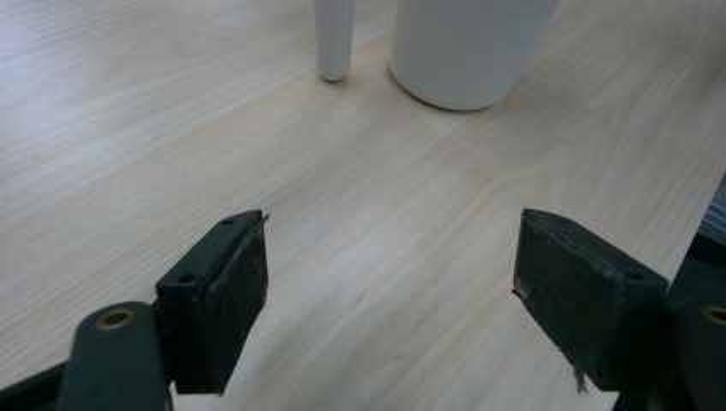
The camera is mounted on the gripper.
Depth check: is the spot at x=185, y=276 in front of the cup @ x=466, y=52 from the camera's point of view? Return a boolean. true
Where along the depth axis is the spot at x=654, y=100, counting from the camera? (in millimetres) 220mm
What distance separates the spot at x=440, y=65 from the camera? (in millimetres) 178mm
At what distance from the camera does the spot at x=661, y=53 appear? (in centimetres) 25.3cm
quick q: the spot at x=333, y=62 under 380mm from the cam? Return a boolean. true
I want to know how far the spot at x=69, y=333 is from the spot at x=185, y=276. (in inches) 3.1in
